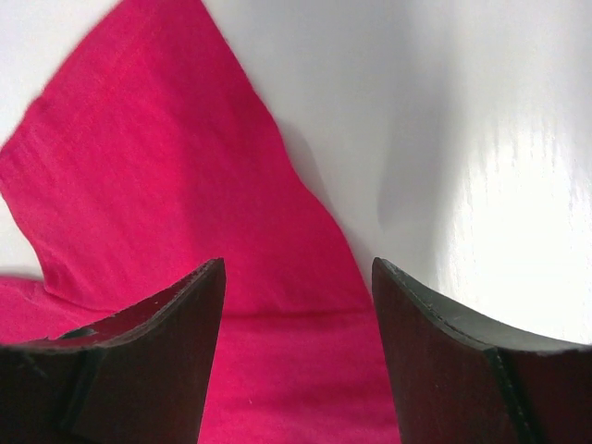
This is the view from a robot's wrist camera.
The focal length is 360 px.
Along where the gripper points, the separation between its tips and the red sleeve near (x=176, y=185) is 51 mm.
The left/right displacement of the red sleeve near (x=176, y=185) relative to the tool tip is 62 mm to the left.
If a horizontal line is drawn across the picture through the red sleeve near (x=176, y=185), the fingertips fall below it.
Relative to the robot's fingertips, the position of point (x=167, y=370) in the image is lower.
